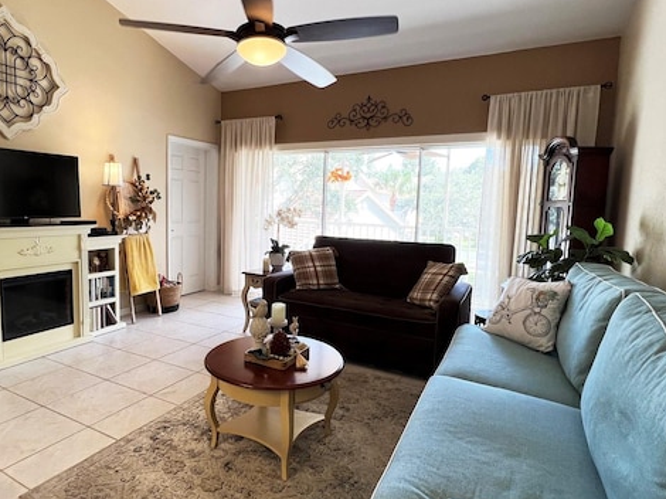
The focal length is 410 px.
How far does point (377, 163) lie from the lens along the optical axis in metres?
5.00

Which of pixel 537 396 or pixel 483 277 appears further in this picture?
pixel 483 277

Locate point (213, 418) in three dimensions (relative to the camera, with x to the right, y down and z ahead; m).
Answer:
(-0.65, 0.90, 2.15)

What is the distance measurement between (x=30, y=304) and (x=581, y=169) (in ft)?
15.0

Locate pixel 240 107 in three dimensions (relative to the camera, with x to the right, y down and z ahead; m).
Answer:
(-1.32, -1.99, 5.53)

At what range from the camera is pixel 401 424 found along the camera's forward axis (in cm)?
253

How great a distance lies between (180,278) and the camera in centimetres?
512

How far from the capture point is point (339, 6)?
3.62m

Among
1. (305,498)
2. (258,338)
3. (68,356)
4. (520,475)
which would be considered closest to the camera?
(520,475)

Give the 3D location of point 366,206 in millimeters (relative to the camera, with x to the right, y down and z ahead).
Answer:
(381, -541, 5102)

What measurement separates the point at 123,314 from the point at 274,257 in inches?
74.8

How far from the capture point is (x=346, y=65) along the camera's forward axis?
15.3ft

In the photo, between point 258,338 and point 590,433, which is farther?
point 258,338

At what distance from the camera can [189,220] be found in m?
5.45

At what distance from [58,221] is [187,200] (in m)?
1.98

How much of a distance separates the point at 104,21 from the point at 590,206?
4763 mm

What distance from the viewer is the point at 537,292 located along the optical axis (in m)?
2.56

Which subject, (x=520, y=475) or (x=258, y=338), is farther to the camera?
(x=258, y=338)

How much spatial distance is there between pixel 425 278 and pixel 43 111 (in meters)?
3.72

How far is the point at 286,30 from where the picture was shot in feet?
7.39

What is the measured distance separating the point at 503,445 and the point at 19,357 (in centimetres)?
348

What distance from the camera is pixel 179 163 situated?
205 inches

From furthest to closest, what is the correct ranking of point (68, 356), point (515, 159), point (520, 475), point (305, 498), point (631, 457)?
point (515, 159) > point (68, 356) > point (305, 498) > point (520, 475) > point (631, 457)
